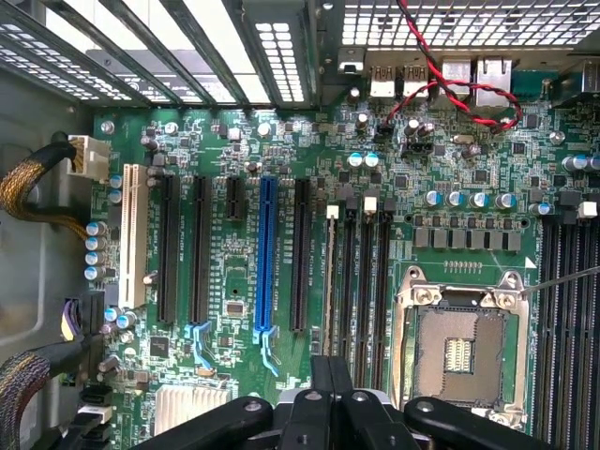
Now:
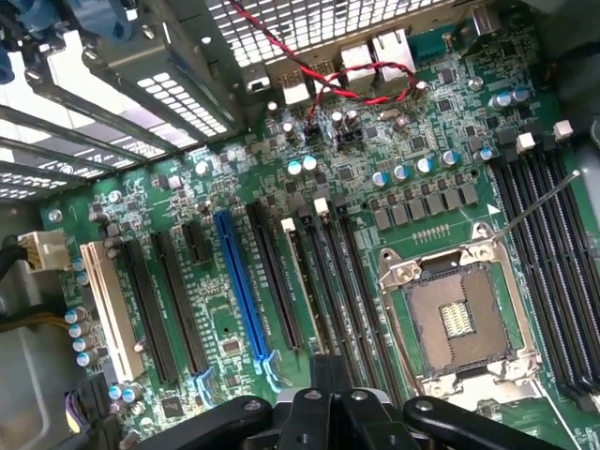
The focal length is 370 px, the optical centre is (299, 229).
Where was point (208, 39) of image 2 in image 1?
[330, 6]
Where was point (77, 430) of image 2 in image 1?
[69, 338]
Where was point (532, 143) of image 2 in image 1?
[594, 214]
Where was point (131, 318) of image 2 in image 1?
[148, 250]
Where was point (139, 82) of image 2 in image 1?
[257, 25]
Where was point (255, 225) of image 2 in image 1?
[299, 201]
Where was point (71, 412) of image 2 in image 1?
[68, 318]
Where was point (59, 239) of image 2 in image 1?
[105, 151]
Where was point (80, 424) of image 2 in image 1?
[74, 332]
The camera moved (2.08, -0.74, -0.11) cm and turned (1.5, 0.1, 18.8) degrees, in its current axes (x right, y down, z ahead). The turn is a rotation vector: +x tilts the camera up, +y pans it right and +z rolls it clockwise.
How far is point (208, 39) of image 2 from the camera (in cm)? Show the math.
Match in image 1: (330, 6)
Lens distortion: small
Corrected for the turn = (330, 6) rotated by (-1.5, -0.1, -18.8) degrees = (258, 21)
Disparity in x = 258 − 208 = 50 px
Pixels from centre = 258 − 299 = -41 px
Depth = (focal length × move right − pixels from centre × move ahead) / disparity = (370 × 2.08 − (-41) × (-0.11)) / 50 = (769.6 − 4.51) / 50 = 765.09 / 50 = 15.3 cm
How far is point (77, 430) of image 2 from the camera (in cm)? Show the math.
Match in image 1: (69, 338)
Lens distortion: small
Corrected for the turn = (69, 338) rotated by (-1.5, -0.1, -18.8) degrees = (115, 418)
Disparity in x = 115 − 77 = 38 px
Pixels from centre = 115 − 299 = -184 px
Depth = (focal length × move right − pixels from centre × move ahead) / disparity = (370 × 2.08 − (-184) × (-0.11)) / 38 = (769.6 − 20.24) / 38 = 749.36 / 38 = 19.7 cm
